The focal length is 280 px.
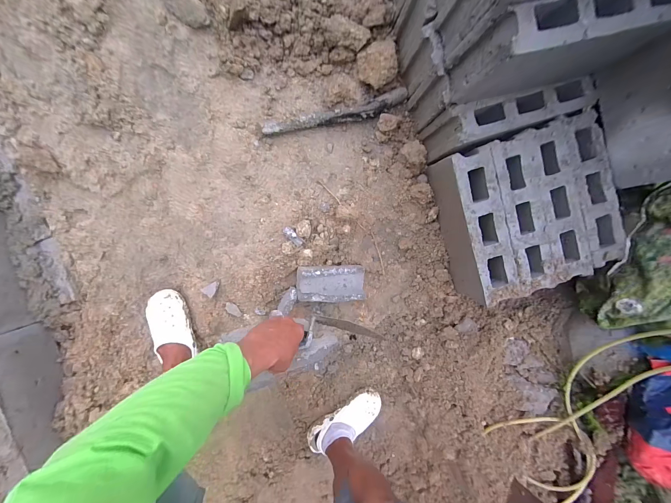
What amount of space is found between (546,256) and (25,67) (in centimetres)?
148.5

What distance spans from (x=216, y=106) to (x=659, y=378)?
1492 millimetres

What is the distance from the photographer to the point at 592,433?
0.95 metres

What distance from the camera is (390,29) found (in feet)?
2.77

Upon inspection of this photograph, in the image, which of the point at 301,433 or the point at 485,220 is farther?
the point at 301,433

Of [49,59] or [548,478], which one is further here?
[548,478]

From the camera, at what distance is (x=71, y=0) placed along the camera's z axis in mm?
710

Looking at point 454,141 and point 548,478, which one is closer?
point 454,141

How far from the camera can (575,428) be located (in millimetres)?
972

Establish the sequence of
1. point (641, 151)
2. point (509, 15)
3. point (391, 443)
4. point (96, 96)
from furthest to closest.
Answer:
point (391, 443) > point (96, 96) > point (641, 151) > point (509, 15)

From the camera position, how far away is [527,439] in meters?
1.01

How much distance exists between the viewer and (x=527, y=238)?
2.395 feet

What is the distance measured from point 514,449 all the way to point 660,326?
0.60 metres

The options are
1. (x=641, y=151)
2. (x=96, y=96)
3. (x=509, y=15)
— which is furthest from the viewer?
(x=96, y=96)

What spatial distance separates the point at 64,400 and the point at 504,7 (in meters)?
1.42

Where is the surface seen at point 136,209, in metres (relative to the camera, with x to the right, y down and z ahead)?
(-0.559, -0.119, 0.792)

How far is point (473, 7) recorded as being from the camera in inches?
20.94

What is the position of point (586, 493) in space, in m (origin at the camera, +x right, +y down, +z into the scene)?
(0.942, 0.911, 1.061)

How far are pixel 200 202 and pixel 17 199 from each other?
2.067 feet

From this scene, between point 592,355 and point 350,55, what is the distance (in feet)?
3.96

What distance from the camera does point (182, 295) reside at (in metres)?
0.80

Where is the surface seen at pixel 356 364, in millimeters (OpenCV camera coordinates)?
(71, 384, 955)

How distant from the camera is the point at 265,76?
0.82m
